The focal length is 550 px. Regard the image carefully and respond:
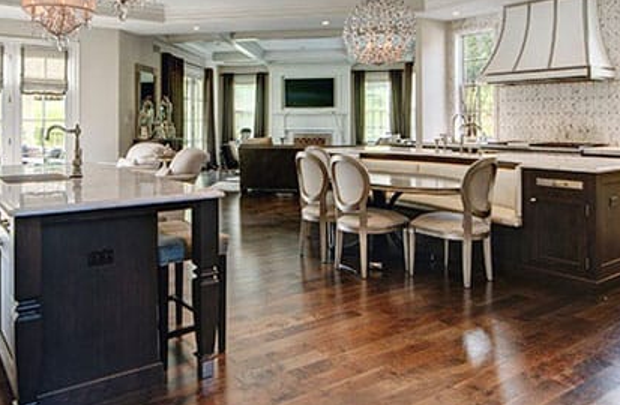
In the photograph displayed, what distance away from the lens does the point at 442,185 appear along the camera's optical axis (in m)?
4.62

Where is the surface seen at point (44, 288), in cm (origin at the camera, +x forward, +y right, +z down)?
(223, -110, 35)

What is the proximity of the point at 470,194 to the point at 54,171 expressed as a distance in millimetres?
2943

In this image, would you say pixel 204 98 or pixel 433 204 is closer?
pixel 433 204

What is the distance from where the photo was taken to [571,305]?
4.01 metres

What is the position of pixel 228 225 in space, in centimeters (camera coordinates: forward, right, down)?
(665, -101, 25)

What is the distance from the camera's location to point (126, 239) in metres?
2.42

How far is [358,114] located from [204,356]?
1219 centimetres

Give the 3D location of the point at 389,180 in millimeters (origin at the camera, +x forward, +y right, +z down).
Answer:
(4855, 658, -216)

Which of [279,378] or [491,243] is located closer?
[279,378]

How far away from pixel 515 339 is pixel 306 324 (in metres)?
1.17

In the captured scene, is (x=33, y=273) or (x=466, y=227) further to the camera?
(x=466, y=227)

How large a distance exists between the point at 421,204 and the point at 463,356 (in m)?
2.27

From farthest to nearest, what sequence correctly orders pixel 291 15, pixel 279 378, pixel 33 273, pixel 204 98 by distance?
pixel 204 98 → pixel 291 15 → pixel 279 378 → pixel 33 273

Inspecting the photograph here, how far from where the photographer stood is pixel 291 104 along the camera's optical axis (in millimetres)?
14586

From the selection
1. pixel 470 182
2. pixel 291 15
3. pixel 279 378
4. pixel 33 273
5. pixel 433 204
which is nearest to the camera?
pixel 33 273

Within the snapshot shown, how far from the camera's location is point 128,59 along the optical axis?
840cm

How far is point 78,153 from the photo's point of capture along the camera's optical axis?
3213 mm

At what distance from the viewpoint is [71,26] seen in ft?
14.0

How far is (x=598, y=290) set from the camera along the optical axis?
4278 millimetres

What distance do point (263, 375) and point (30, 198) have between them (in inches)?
54.4

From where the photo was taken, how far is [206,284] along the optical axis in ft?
8.92

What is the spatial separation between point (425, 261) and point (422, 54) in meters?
3.98
